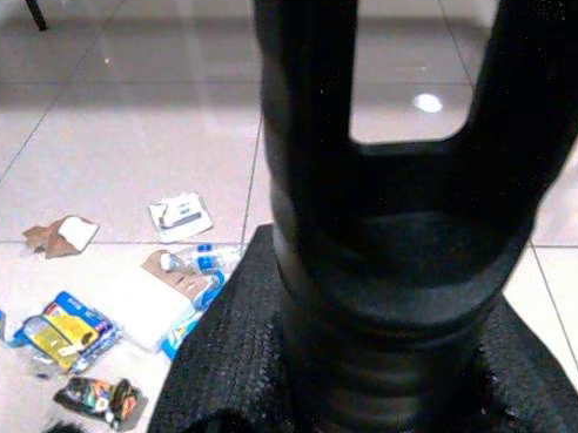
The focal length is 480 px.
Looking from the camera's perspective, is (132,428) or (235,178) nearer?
(132,428)

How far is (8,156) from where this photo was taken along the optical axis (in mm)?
1078

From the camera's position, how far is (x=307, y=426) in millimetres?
73

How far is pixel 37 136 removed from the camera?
111.7cm

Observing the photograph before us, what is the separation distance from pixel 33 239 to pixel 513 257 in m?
0.982

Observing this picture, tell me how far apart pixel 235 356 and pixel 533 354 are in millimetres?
40

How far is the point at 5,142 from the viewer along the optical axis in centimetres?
111.0

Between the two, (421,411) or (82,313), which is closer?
(421,411)

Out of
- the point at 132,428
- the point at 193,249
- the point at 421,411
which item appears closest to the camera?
the point at 421,411

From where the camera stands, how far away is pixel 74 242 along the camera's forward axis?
893mm

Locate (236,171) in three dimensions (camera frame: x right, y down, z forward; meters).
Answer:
(-0.108, -0.093, 0.993)

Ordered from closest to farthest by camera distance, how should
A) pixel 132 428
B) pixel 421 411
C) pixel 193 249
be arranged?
pixel 421 411 < pixel 132 428 < pixel 193 249

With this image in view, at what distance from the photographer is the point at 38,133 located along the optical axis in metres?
1.124

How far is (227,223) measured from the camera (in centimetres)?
90.3

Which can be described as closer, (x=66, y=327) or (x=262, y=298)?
(x=262, y=298)

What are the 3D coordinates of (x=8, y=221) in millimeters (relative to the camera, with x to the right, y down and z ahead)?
(-537, 8, 953)

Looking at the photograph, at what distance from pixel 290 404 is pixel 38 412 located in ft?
2.501

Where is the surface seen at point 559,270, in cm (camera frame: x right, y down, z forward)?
(46.7, 9.3, 79.5)

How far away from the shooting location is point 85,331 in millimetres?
749

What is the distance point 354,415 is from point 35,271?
92.4 cm

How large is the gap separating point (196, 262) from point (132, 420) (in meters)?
0.258

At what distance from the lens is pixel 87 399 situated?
0.687 meters

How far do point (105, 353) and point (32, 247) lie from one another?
11.34 inches
